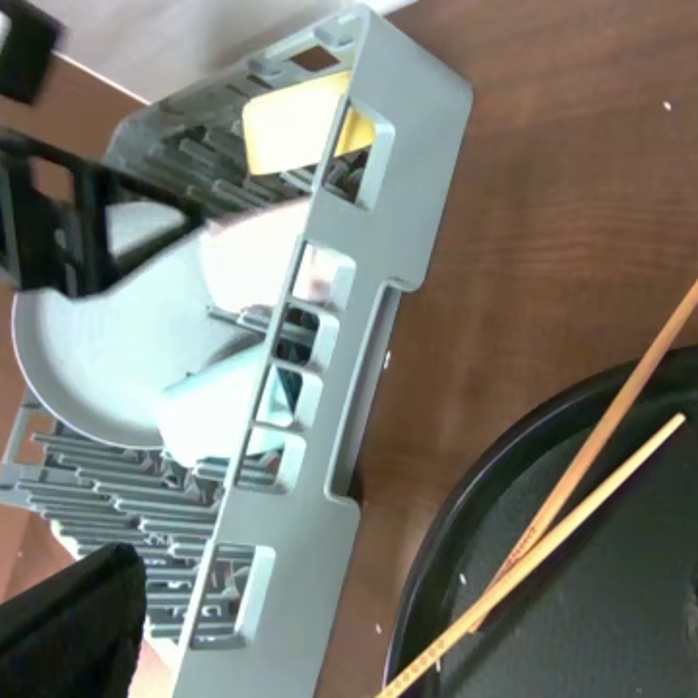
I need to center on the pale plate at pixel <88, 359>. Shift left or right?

left

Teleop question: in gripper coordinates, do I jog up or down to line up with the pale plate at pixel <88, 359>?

down

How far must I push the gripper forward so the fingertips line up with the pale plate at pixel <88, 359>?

0.345 m

